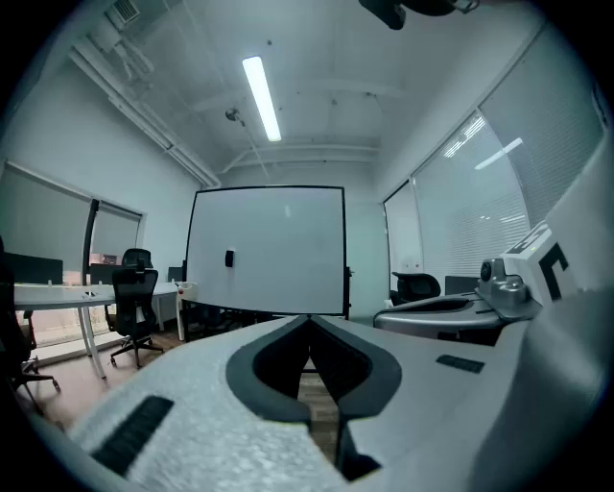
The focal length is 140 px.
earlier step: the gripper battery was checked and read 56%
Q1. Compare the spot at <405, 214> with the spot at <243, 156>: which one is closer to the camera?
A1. spot at <405, 214>

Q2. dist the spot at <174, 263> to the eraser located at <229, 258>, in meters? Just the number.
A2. 2.32

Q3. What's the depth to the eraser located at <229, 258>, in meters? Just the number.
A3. 0.89

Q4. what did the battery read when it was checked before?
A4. it read 56%.

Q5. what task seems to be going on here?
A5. hard to say, maybe wiping the whiteboard

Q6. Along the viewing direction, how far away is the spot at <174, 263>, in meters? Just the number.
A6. 2.11

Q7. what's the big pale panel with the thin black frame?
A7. a whiteboard

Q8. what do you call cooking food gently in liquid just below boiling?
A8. simmering

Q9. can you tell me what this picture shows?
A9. a fisheye view of an office with a whiteboard, desks and black office chairs, with an open gripper up close and another gripper device on the right.

